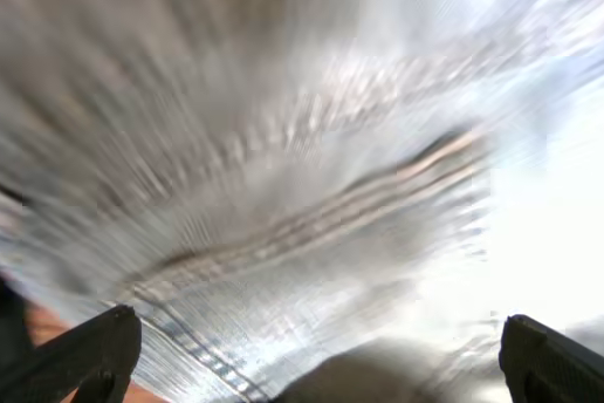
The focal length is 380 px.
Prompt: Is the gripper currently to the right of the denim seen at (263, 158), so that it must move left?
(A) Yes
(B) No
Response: A

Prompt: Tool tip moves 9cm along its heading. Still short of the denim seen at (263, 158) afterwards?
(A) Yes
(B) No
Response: B

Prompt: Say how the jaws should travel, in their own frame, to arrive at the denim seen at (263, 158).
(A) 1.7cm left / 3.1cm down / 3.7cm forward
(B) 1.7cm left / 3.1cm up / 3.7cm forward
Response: B

